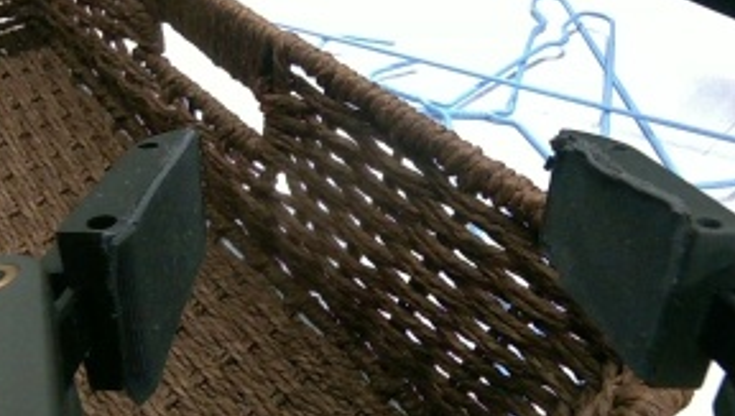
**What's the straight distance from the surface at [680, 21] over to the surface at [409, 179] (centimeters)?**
48.2

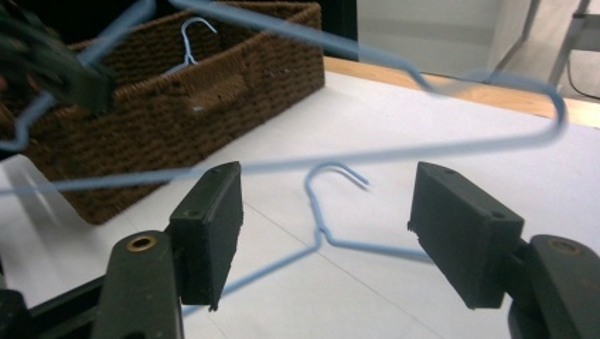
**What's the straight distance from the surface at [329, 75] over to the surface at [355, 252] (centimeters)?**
35.4

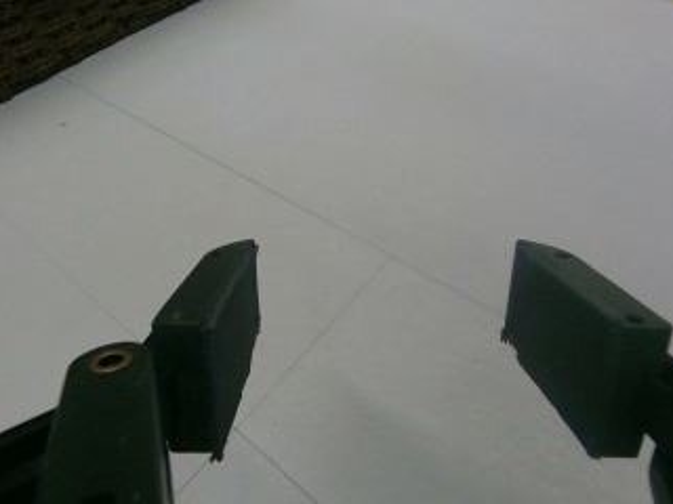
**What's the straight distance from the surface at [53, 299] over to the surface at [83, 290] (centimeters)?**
1.2

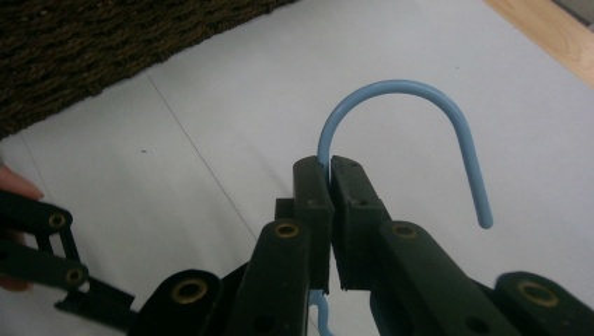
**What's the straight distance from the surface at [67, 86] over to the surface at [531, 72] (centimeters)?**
36.0

